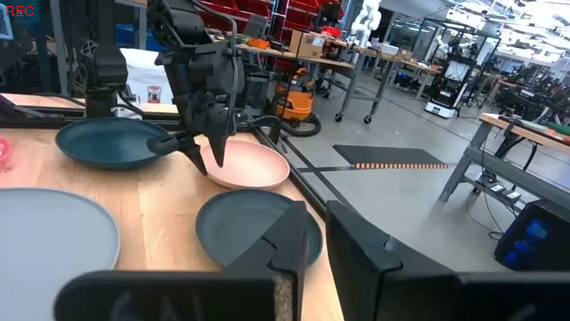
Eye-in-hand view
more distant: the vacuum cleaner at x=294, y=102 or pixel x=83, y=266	vacuum cleaner at x=294, y=102
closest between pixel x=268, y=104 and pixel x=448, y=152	pixel x=268, y=104
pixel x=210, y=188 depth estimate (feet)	1.7
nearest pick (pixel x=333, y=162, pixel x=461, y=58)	pixel x=333, y=162
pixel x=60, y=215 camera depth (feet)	1.3
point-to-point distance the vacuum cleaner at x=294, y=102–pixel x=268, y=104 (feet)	0.9
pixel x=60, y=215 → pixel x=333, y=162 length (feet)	8.0
